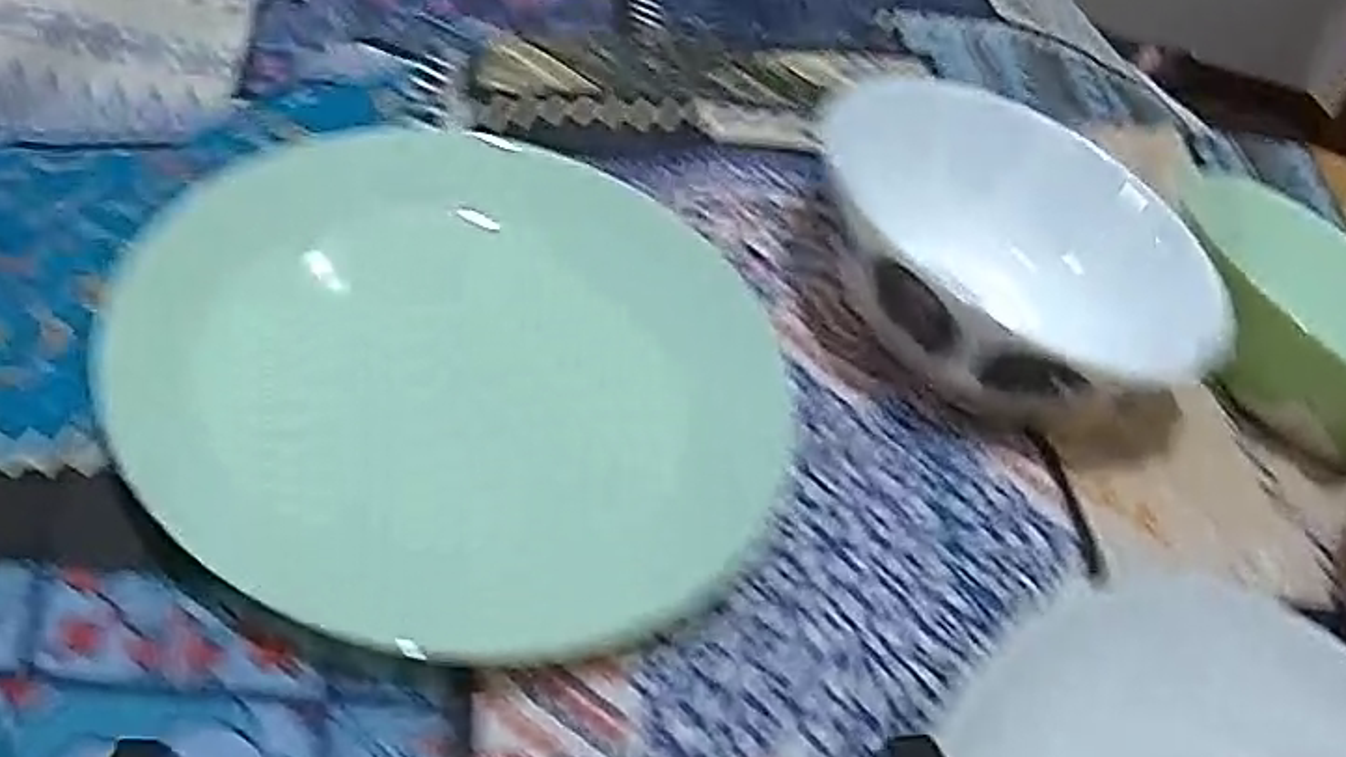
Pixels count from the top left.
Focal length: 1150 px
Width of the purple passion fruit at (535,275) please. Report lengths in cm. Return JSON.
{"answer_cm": null}
